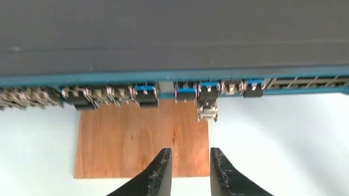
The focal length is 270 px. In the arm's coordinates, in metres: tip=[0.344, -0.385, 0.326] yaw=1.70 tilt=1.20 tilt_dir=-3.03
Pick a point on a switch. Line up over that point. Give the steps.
Switch: at (178, 10)
Spot straight below the gripper: (185, 190)
Error right in the image ≈ -0.008 m
Error up in the image ≈ 0.090 m
Image right, in the arm's axes = (cos(yaw), sin(yaw)) = (cos(1.70), sin(1.70)) = (-0.129, 0.992)
Image up, in the arm's axes = (-sin(yaw), cos(yaw)) = (-0.992, -0.129)
Move = error right × image right + error up × image up = -0.008 × (-0.129, 0.992) + 0.090 × (-0.992, -0.129) = (-0.088, -0.020) m
Target = tip + move = (0.344, -0.385) + (-0.088, -0.020) = (0.256, -0.405) m
Length of the move = √((-0.088)² + (-0.020)²) = 0.090 m
Already lined up (within 0.02 m)? 0.090 ≥ 0.02, so no
